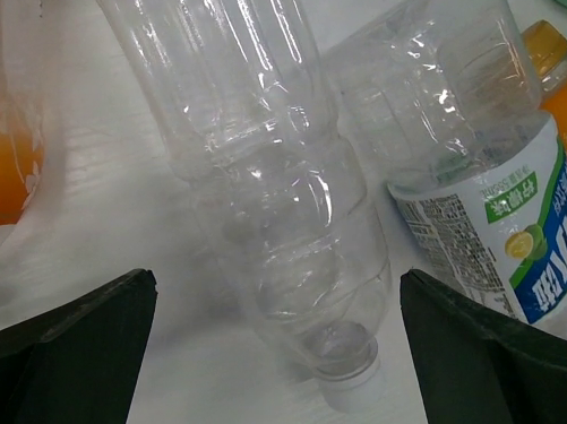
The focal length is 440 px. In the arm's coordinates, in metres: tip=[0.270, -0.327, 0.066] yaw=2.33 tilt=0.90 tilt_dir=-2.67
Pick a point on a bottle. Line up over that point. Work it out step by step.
Bottle: pixel (215, 37)
Going straight down, the gripper lands at: (243, 263)
Offset right in the picture ~ -0.012 m
Offset up in the picture ~ 0.097 m
Picture right, in the arm's axes = (cos(yaw), sin(yaw)) = (cos(2.33), sin(2.33)) = (-0.688, 0.725)
Picture up, in the arm's axes = (-sin(yaw), cos(yaw)) = (-0.725, -0.688)
Move = offset right * picture right + offset up * picture up = -0.012 * (-0.688, 0.725) + 0.097 * (-0.725, -0.688) = (-0.062, -0.075) m
New position = tip + move = (0.270, -0.327) + (-0.062, -0.075) = (0.208, -0.402) m
Distance to move = sqrt((-0.062)**2 + (-0.075)**2) = 0.097 m
Lined up before moving (within 0.02 m)? 0.097 >= 0.02, so no
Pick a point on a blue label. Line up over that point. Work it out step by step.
Blue label: pixel (544, 276)
Going straight down, the gripper lands at: (243, 263)
Offset right in the picture ~ 0.108 m
Offset up in the picture ~ -0.004 m
Picture right, in the arm's axes = (cos(yaw), sin(yaw)) = (cos(2.33), sin(2.33)) = (-0.688, 0.725)
Picture up, in the arm's axes = (-sin(yaw), cos(yaw)) = (-0.725, -0.688)
Move = offset right * picture right + offset up * picture up = 0.108 * (-0.688, 0.725) + (-0.004) * (-0.725, -0.688) = (-0.071, 0.081) m
New position = tip + move = (0.270, -0.327) + (-0.071, 0.081) = (0.199, -0.246) m
Distance to move = sqrt((-0.071)**2 + 0.081**2) = 0.108 m
Lined up before moving (within 0.02 m)? 0.108 >= 0.02, so no
